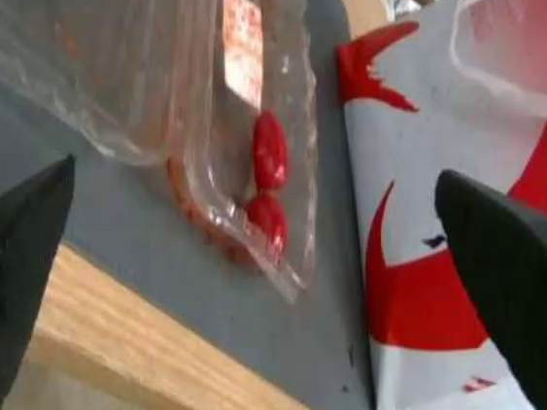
[INFO] closer to viewer pixel (10, 348) vs pixel (361, 143): pixel (10, 348)
[INFO] foreground pick, pixel (124, 119) vs pixel (98, 367): pixel (98, 367)
[INFO] 3D dist pixel (124, 119) to pixel (544, 348): 14.6 cm
[INFO] distance camera to pixel (544, 348): 9.7 cm
[INFO] depth of pixel (15, 164): 13.4 cm
[INFO] depth of pixel (149, 164): 19.2 cm
